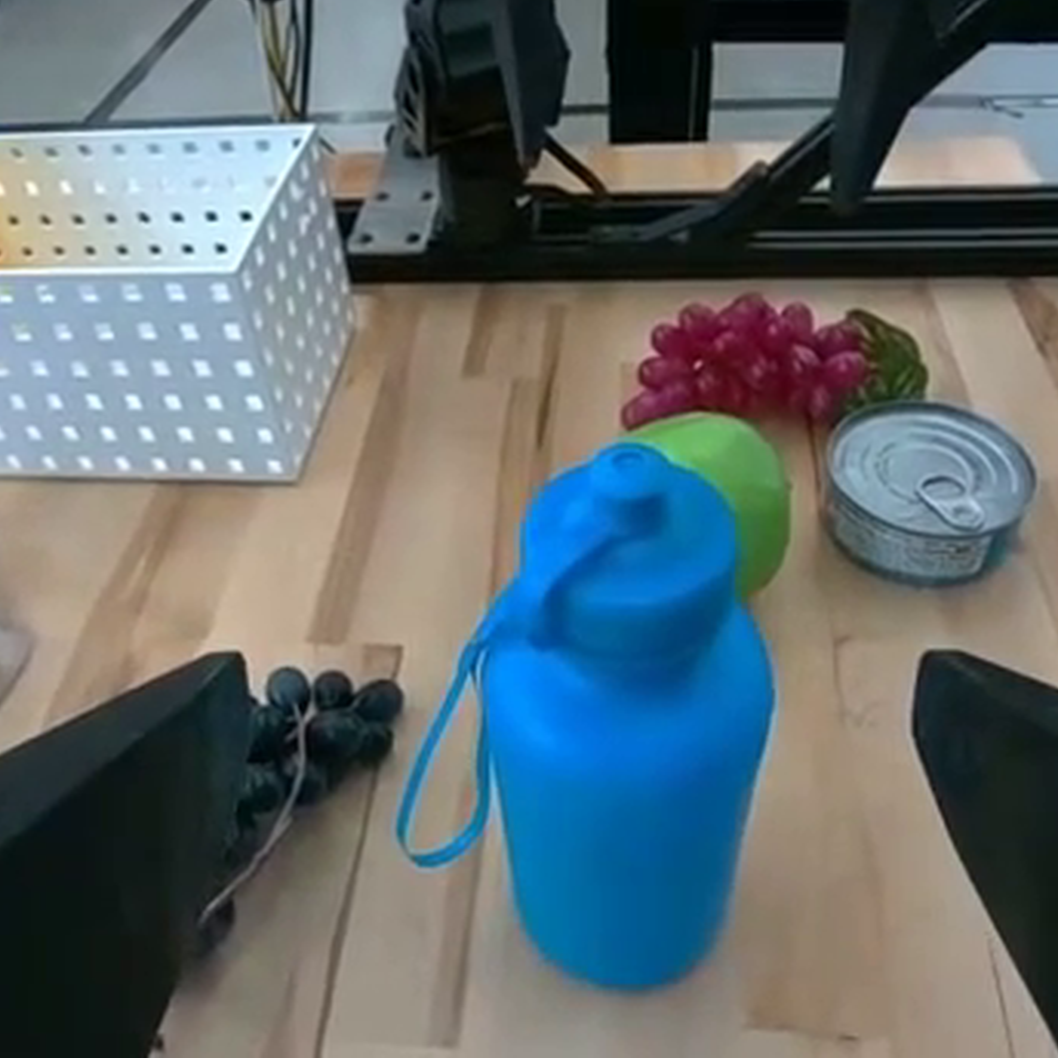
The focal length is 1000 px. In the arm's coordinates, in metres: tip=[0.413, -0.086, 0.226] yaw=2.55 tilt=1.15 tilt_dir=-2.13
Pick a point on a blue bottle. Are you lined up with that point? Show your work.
Blue bottle: pixel (616, 656)
Going straight down, the gripper lands: below the image
Error right in the image ≈ 0.009 m
Error up in the image ≈ 0.067 m
Image right, in the arm's axes = (cos(yaw), sin(yaw)) = (cos(2.55), sin(2.55)) = (-0.830, 0.558)
Image up, in the arm's axes = (-sin(yaw), cos(yaw)) = (-0.558, -0.830)
Move = error right × image right + error up × image up = 0.009 × (-0.830, 0.558) + 0.067 × (-0.558, -0.830) = (-0.045, -0.051) m
New position = tip + move = (0.413, -0.086) + (-0.045, -0.051) = (0.368, -0.137) m
Distance to move = √((-0.045)² + (-0.051)²) = 0.068 m
Lined up (within 0.02 m)? 0.068 ≥ 0.02, so no
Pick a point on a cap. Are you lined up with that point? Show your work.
Cap: pixel (628, 521)
Going straight down, the gripper lands: below the image
Error right in the image ≈ 0.013 m
Error up in the image ≈ 0.083 m
Image right, in the arm's axes = (cos(yaw), sin(yaw)) = (cos(2.55), sin(2.55)) = (-0.830, 0.558)
Image up, in the arm's axes = (-sin(yaw), cos(yaw)) = (-0.558, -0.830)
Move = error right × image right + error up × image up = 0.013 × (-0.830, 0.558) + 0.083 × (-0.558, -0.830) = (-0.057, -0.062) m
New position = tip + move = (0.413, -0.086) + (-0.057, -0.062) = (0.356, -0.148) m
Distance to move = √((-0.057)² + (-0.062)²) = 0.084 m
Lined up (within 0.02 m)? 0.084 ≥ 0.02, so no
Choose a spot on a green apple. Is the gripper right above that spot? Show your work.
Green apple: pixel (705, 441)
Going straight down, the gripper lands: below the image
Error right in the image ≈ 0.057 m
Error up in the image ≈ 0.230 m
Image right, in the arm's axes = (cos(yaw), sin(yaw)) = (cos(2.55), sin(2.55)) = (-0.830, 0.558)
Image up, in the arm's axes = (-sin(yaw), cos(yaw)) = (-0.558, -0.830)
Move = error right × image right + error up × image up = 0.057 × (-0.830, 0.558) + 0.230 × (-0.558, -0.830) = (-0.176, -0.159) m
New position = tip + move = (0.413, -0.086) + (-0.176, -0.159) = (0.237, -0.245) m
Distance to move = √((-0.176)² + (-0.159)²) = 0.237 m
Lined up (within 0.02 m)? 0.237 ≥ 0.02, so no
